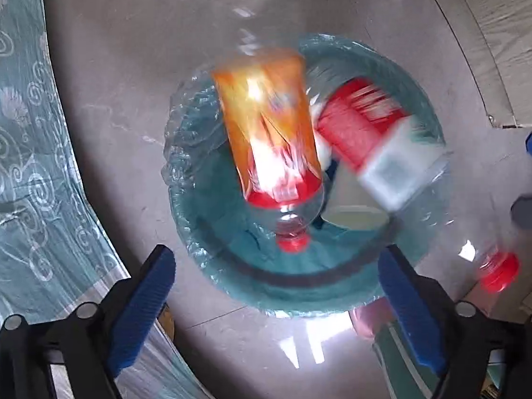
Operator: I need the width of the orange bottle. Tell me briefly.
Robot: Somewhere near 5.6cm.
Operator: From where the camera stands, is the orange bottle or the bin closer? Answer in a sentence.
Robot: The orange bottle is nearer.
